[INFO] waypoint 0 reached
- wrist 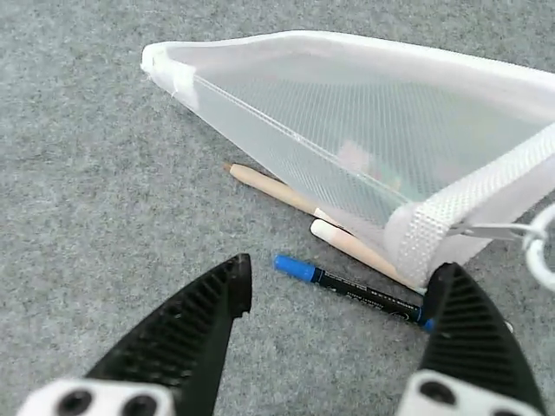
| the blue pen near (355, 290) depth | 24.9 centimetres. |
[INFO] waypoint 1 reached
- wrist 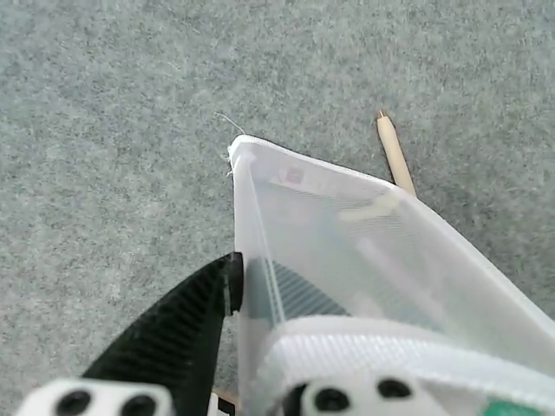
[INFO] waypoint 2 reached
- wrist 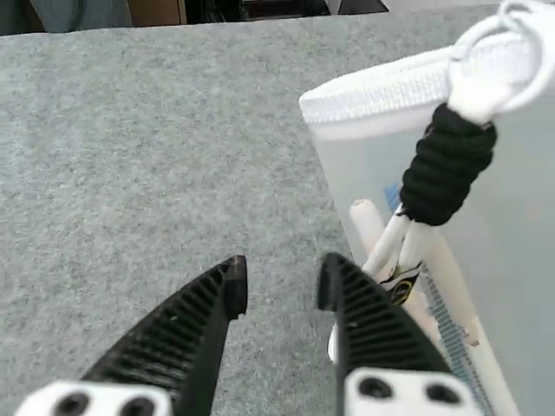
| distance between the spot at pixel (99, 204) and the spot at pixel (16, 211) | 5.8 centimetres. |
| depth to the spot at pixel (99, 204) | 30.2 centimetres. |
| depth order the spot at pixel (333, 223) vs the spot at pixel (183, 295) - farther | The spot at pixel (333, 223). |
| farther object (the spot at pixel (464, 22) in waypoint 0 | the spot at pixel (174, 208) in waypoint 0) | The spot at pixel (464, 22) in waypoint 0. |
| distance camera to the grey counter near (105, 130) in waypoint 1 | 25.6 centimetres. |
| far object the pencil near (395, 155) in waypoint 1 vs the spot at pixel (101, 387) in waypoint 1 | The pencil near (395, 155) in waypoint 1. |
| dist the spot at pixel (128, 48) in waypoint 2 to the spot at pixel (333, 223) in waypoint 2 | 28.2 centimetres. |
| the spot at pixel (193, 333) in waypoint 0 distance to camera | 9.5 centimetres. |
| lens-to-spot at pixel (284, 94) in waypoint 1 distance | 26.5 centimetres. |
